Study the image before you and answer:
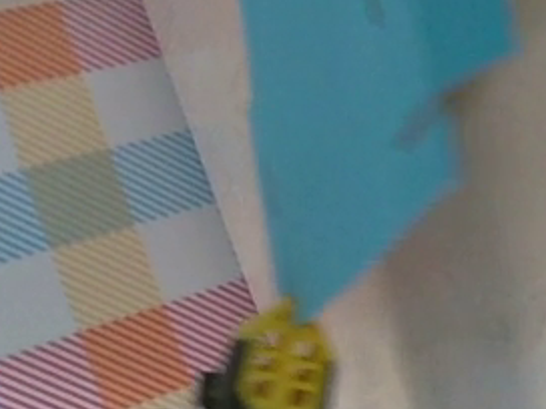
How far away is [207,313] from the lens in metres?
0.833

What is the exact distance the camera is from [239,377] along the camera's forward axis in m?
0.373

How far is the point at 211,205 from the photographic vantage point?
87.0cm

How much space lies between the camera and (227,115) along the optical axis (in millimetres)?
695

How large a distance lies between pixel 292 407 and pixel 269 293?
350mm

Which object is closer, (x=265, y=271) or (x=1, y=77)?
(x=265, y=271)

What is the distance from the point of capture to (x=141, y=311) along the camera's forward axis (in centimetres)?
81.9

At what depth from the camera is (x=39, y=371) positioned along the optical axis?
0.780m

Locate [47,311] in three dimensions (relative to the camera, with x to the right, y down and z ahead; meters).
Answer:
(-0.217, 0.106, 0.798)

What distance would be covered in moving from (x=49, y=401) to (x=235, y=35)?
0.400 m

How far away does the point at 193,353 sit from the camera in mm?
818

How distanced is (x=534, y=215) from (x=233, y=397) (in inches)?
6.36

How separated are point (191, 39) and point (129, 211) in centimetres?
20.9

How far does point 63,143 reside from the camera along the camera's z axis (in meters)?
0.852

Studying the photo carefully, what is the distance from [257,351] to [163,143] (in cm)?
52.9

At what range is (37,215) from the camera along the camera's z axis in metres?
0.824

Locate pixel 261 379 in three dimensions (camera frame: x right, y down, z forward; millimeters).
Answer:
(-5, 83, 373)

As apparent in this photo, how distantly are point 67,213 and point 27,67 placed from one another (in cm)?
16.3

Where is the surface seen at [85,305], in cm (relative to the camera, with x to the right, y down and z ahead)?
(-18.3, 10.2, 80.7)
